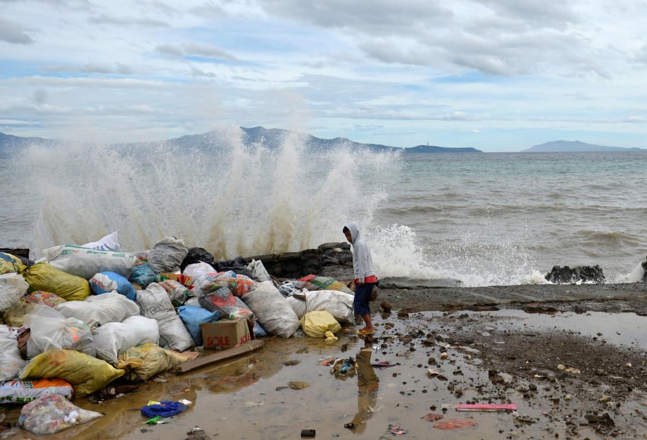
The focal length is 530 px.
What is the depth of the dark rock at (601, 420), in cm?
391.0
